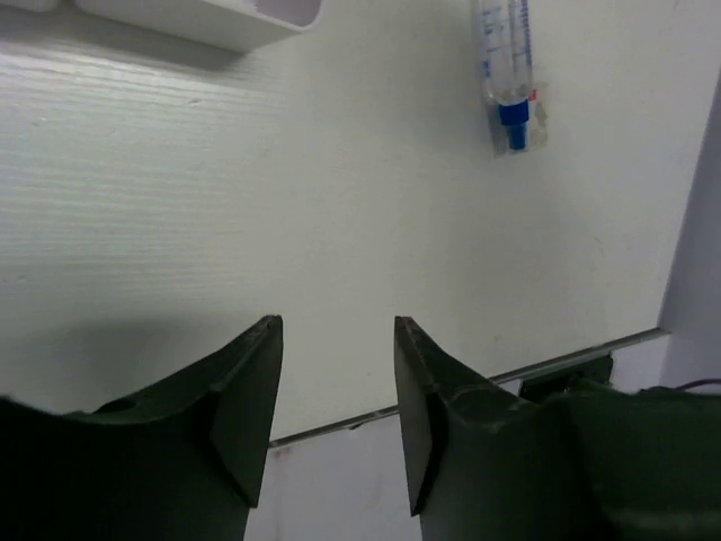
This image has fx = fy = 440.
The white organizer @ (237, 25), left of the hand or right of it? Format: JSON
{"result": "left"}
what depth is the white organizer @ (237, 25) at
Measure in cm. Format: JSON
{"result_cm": 19.6}
